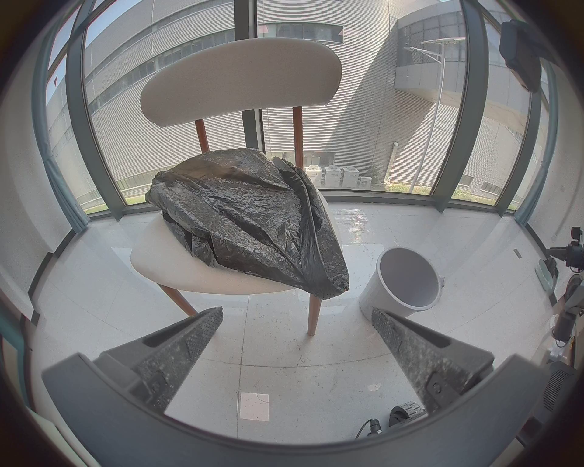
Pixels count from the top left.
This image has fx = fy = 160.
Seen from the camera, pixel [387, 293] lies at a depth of 15 in.
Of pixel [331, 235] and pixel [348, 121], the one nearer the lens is pixel [331, 235].
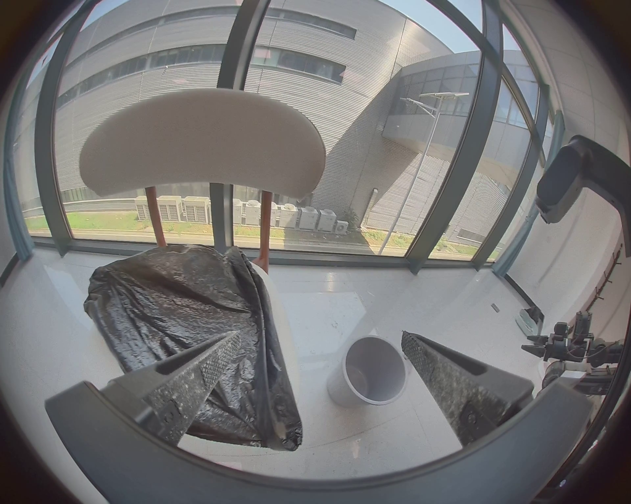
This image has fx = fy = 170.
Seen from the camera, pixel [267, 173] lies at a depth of 11 in.
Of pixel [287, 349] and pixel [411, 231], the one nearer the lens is pixel [287, 349].
